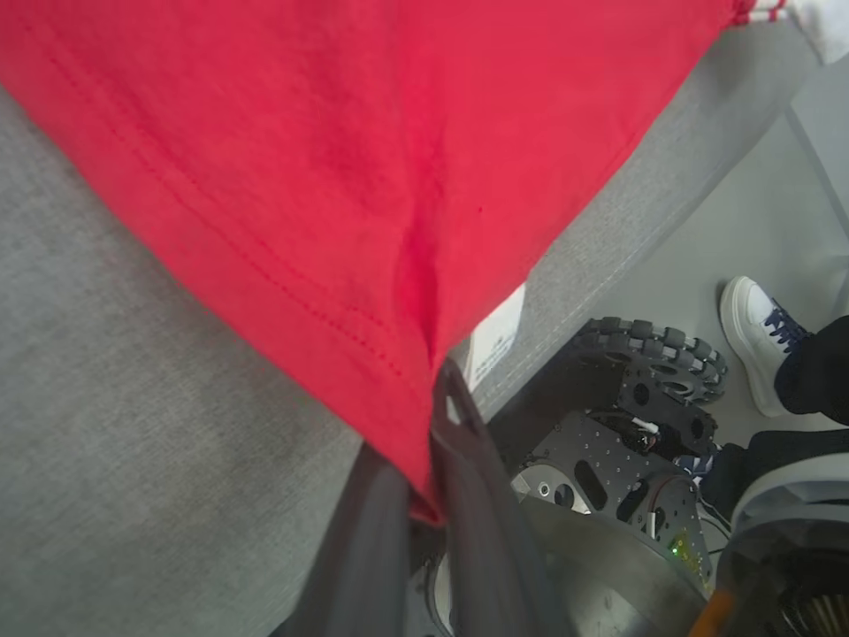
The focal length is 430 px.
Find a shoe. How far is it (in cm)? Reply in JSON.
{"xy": [766, 334], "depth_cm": 80.1}
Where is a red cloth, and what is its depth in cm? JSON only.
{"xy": [243, 91], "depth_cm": 11.0}
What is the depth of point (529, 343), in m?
0.176
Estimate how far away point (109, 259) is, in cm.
10.4
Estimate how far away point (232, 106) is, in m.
0.109
